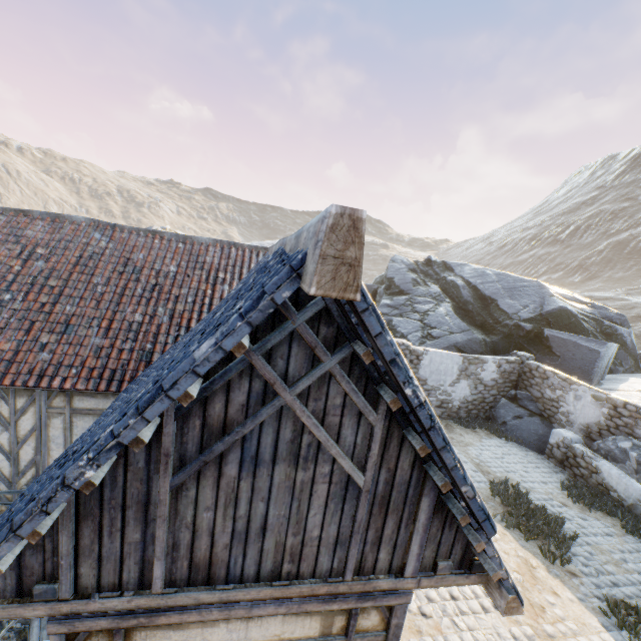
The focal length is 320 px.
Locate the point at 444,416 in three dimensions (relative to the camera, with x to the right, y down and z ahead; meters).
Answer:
(5.39, 4.16, 13.95)

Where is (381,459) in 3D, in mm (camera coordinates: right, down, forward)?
(518, 1187, 2742)

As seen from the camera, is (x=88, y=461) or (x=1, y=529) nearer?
(x=88, y=461)

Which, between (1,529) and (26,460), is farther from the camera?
(26,460)

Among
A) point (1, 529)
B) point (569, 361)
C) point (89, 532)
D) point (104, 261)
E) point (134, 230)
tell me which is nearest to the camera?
point (1, 529)

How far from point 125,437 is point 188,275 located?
6619mm

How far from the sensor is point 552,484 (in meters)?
10.4

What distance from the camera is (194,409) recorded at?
2.34m

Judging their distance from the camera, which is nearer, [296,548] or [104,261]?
[296,548]

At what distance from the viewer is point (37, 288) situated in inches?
264

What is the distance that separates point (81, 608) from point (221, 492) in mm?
1350

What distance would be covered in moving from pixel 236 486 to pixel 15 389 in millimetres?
5878

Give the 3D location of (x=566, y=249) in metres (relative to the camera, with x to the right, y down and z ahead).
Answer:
(57.35, -16.47, 74.75)

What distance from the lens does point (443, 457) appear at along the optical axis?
2.33 meters

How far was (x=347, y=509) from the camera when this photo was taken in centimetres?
278

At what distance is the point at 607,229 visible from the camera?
71.5 m

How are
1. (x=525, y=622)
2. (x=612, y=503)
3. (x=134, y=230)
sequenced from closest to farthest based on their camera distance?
1. (x=525, y=622)
2. (x=134, y=230)
3. (x=612, y=503)

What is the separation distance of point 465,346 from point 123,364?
14789mm

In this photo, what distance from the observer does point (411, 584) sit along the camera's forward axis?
3041 mm

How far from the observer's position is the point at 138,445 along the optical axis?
2021mm

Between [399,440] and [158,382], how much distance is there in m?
1.94

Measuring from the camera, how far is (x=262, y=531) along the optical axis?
2670 millimetres

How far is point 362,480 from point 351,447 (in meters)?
0.31
